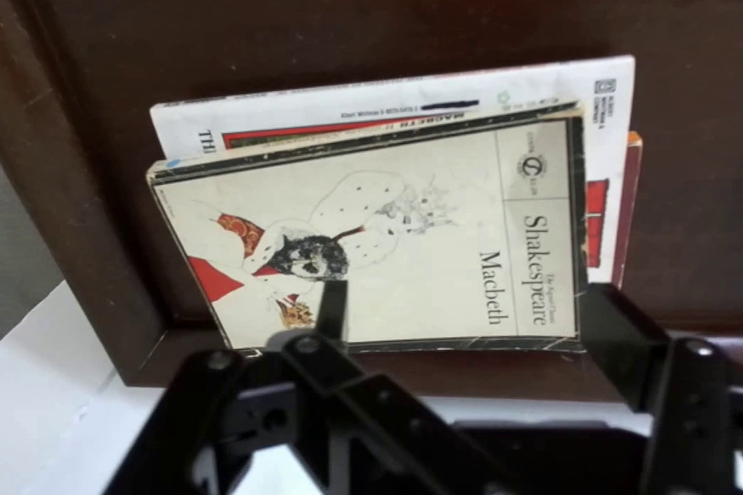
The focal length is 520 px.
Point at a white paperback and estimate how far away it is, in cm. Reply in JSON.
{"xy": [403, 208], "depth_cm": 21.6}
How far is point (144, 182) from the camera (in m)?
0.273
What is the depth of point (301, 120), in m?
0.212
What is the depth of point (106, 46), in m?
0.234
